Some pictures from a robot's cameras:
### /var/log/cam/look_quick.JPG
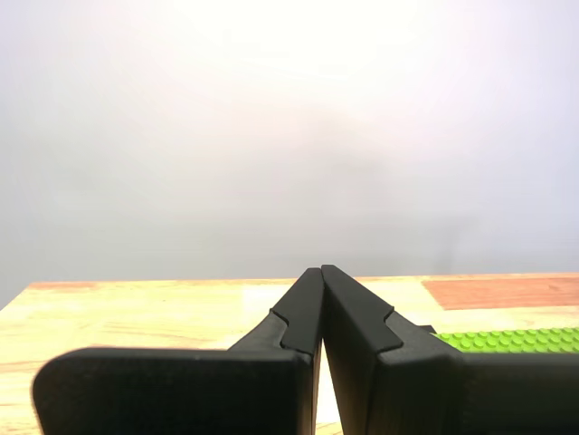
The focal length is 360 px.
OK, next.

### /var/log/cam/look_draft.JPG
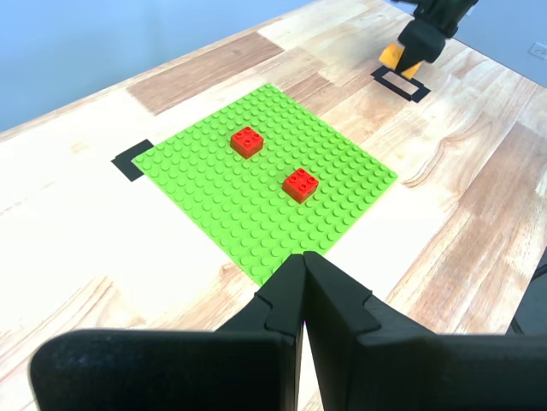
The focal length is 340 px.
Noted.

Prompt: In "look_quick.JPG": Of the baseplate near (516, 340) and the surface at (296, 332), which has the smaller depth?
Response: The surface at (296, 332).

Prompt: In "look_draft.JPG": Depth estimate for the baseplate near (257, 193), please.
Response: ~417 mm.

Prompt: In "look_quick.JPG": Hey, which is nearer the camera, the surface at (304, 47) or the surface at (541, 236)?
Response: The surface at (304, 47).

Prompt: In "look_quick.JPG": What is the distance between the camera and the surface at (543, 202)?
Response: ~1118 mm.

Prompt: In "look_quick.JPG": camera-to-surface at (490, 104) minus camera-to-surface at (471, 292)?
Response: ~483 mm.

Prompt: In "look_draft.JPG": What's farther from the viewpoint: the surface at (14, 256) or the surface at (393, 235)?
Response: The surface at (393, 235).

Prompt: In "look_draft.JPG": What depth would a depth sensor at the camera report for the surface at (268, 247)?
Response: ~377 mm.

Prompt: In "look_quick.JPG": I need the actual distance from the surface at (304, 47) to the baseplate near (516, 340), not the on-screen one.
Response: ~776 mm.

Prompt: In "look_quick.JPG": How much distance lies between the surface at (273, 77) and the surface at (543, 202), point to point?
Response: ~927 mm.

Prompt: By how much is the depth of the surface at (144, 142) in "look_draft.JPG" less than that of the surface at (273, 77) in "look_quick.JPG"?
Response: 459 mm.

